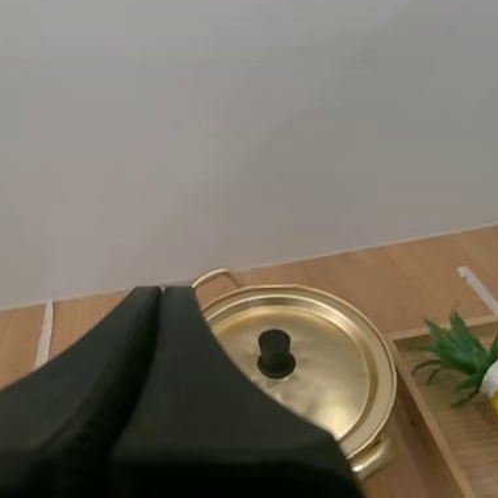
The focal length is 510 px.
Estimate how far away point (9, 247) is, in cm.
52.8
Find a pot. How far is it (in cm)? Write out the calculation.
Pixel: (308, 360)
Endpoints: (240, 288), (388, 419)
Size in the image = sqrt((388 - 240)^2 + (419 - 288)^2) = 198 px
Physical size ≈ 15.7 cm
Distance = focal length * physical size / size in the image = 510 * 15.7 / 198 = 40.4 cm
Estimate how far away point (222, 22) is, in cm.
44.0
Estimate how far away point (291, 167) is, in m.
0.525
